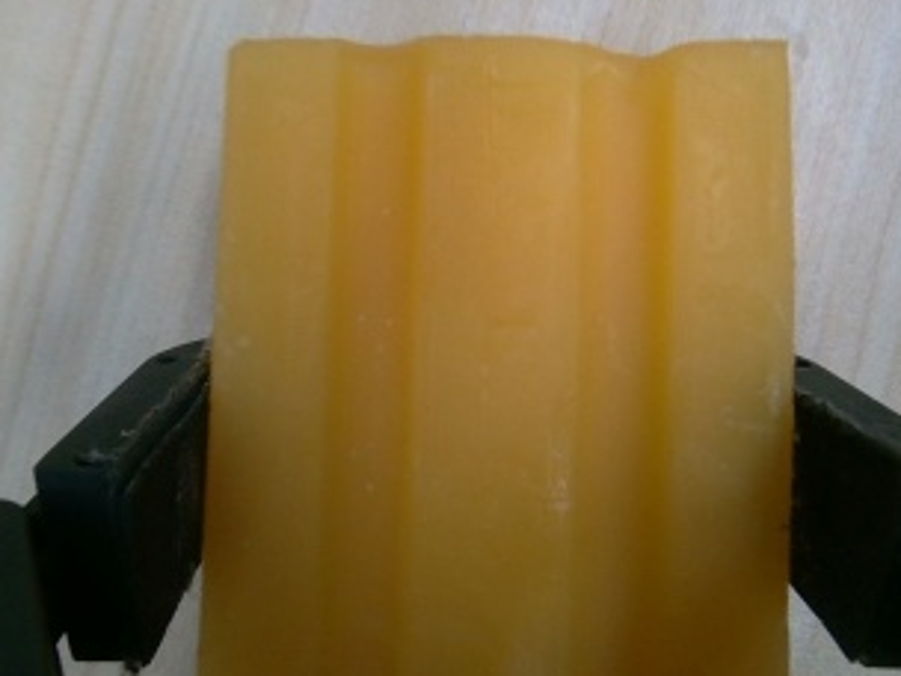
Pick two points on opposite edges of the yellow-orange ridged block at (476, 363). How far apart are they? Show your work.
Physical size ≈ 6.7 cm
Edge pixels: (211, 363), (792, 363)
Apparent size = 792 - 211 = 581 px
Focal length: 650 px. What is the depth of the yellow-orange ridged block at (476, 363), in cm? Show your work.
Depth = focal length * physical size / apparent size = 650 * 6.7 / 581 = 7.5 cm
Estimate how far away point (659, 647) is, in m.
0.07
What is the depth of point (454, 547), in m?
0.07
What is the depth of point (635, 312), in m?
0.07
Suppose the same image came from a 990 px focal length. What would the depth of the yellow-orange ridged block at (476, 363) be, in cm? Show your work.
Depth = focal length * physical size / apparent size = 990 * 6.7 / 581 = 11.4 cm
